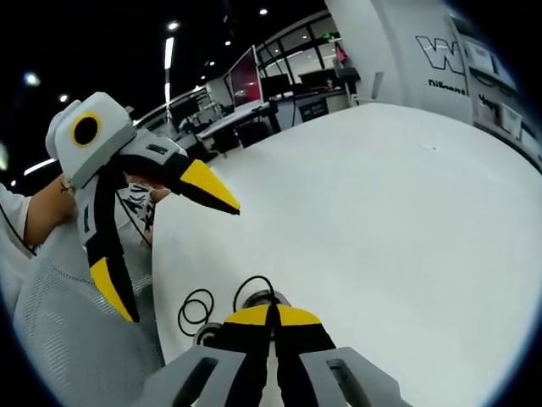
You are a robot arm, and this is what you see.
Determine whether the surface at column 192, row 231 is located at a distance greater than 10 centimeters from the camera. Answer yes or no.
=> yes
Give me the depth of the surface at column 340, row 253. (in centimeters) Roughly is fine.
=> 17 centimeters
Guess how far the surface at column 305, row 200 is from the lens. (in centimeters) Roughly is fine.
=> 25 centimeters
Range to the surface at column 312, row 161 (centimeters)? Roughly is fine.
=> 34 centimeters
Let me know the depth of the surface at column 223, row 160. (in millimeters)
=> 520 millimeters
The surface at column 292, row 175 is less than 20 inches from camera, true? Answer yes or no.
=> yes
